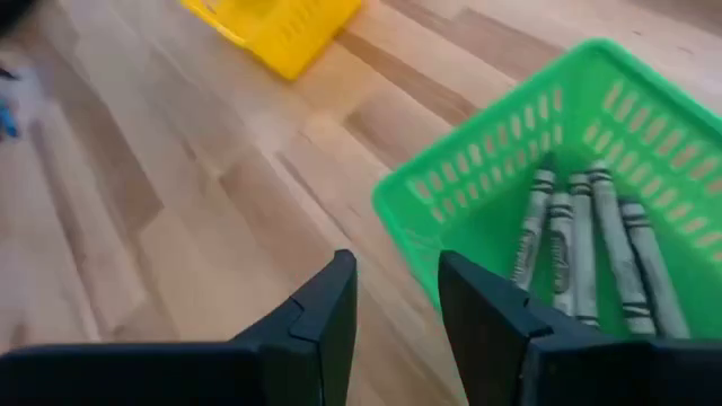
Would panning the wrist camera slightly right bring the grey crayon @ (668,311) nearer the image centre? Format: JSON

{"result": "yes"}

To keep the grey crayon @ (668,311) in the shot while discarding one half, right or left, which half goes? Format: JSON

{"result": "left"}

